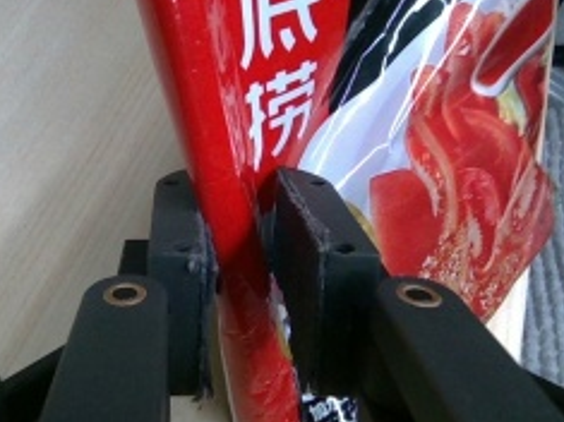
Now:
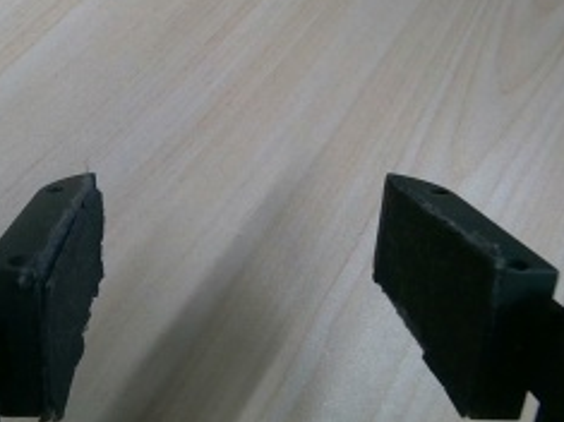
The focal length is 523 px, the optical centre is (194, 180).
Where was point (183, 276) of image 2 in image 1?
out of view
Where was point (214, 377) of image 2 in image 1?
out of view
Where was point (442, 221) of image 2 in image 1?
on the gripper
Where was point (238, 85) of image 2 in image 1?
out of view
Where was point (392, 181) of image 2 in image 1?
on the gripper
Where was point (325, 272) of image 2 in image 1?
out of view
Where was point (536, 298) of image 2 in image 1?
on the gripper
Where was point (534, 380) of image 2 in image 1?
on the gripper
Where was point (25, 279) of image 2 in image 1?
on the gripper
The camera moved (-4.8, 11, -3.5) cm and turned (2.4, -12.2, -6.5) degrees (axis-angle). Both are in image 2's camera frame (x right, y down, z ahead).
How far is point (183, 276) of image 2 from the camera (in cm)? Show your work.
Same point in image 1: out of view, so can't triangulate
Estimated depth ≈ 13.1 cm
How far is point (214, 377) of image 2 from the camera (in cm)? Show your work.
Same point in image 1: out of view, so can't triangulate
Estimated depth ≈ 12.4 cm
